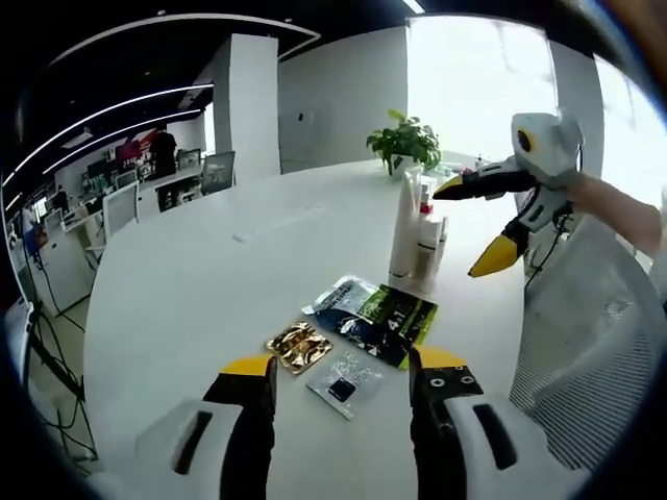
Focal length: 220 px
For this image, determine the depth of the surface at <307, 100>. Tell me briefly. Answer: The distance between the lens and the surface at <307, 100> is 2871 millimeters.
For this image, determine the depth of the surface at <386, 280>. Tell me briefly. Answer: The distance between the lens and the surface at <386, 280> is 358 millimeters.
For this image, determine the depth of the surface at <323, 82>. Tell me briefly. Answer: The distance between the lens and the surface at <323, 82> is 2586 millimeters.
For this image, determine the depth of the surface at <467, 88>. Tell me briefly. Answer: The distance between the lens and the surface at <467, 88> is 1582 millimeters.
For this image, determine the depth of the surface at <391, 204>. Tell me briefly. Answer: The distance between the lens and the surface at <391, 204> is 687 millimeters.
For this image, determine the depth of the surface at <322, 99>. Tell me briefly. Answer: The distance between the lens and the surface at <322, 99> is 2723 millimeters.
